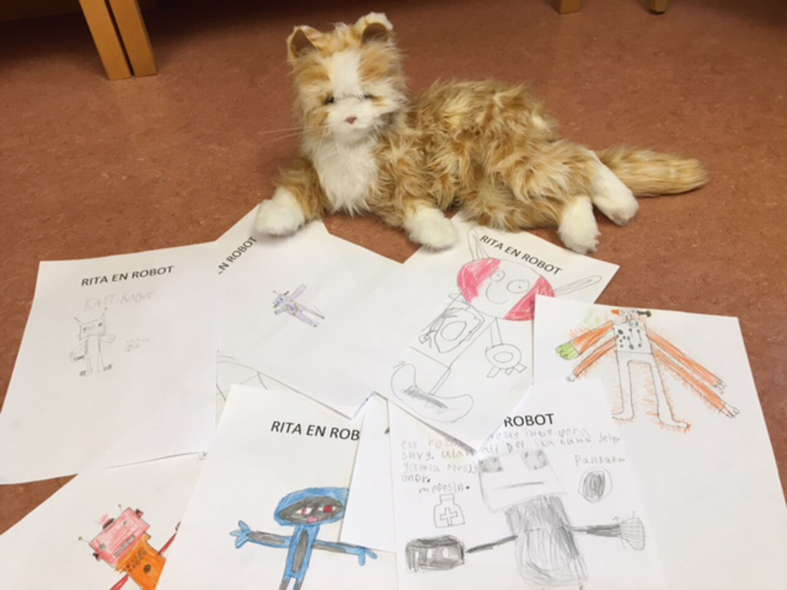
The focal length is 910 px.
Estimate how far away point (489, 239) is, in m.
1.06
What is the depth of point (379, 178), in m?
1.04
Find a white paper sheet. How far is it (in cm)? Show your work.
Location: (482, 326)
Endpoints: (418, 415), (541, 241)
Apparent size = √((541 - 418)² + (415 - 241)²) = 213 px
True size ≈ 23.0 cm
Distance = focal length × true size / apparent size = 910 × 23.0 / 213 = 98.3 cm
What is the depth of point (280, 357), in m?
0.96
